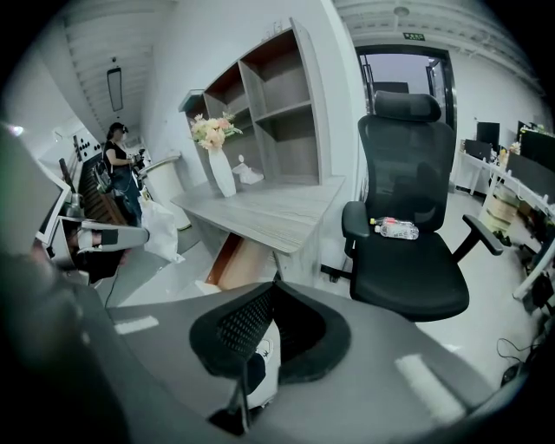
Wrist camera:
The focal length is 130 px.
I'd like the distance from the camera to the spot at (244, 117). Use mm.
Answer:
564 mm
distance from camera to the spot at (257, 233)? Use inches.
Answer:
10.9 in
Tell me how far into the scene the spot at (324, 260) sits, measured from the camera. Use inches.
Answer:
32.6 in
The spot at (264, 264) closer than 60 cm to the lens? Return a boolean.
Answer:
True
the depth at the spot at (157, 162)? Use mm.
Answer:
923 mm
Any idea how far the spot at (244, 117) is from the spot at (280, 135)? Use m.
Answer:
0.224 m
